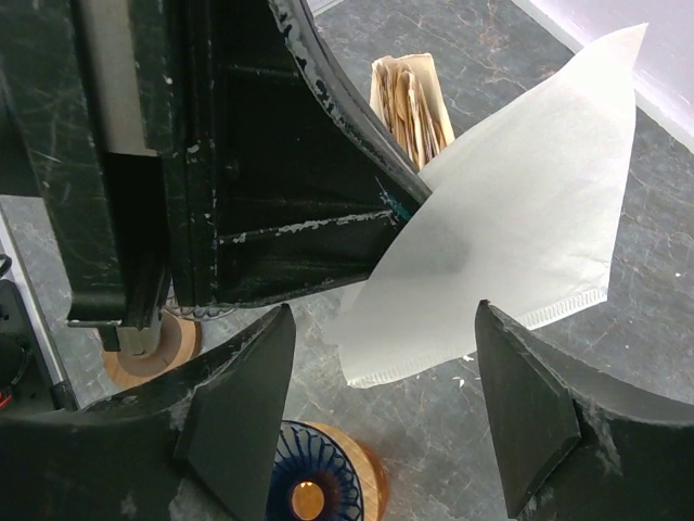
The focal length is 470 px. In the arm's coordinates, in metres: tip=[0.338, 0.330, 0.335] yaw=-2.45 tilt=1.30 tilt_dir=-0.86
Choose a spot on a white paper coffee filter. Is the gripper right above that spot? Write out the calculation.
White paper coffee filter: pixel (504, 241)
Going straight down, the gripper lands at: (385, 319)
Offset right in the picture ≈ 0.038 m
Offset up in the picture ≈ 0.019 m
Picture right, in the arm's axes = (cos(yaw), sin(yaw)) = (cos(-2.45), sin(-2.45)) = (-0.770, -0.638)
Picture up, in the arm's axes = (-sin(yaw), cos(yaw)) = (0.638, -0.770)
Move = offset right * picture right + offset up * picture up = 0.038 * (-0.770, -0.638) + 0.019 * (0.638, -0.770) = (-0.017, -0.039) m
Goal = tip + move = (0.338, 0.330) + (-0.017, -0.039) = (0.321, 0.291) m
Length of the move = sqrt((-0.017)^2 + (-0.039)^2) = 0.043 m
Lined up (within 0.02 m)? 0.043 >= 0.02, so no
